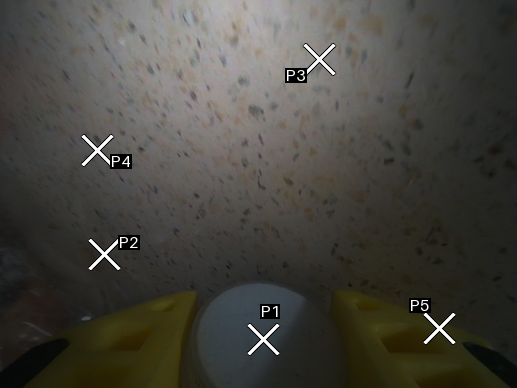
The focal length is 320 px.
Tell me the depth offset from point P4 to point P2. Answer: 30 millimeters
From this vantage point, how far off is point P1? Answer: 75 millimeters
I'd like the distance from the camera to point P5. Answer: 69 millimeters
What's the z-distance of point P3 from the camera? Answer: 70 millimeters
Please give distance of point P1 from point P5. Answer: 40 millimeters
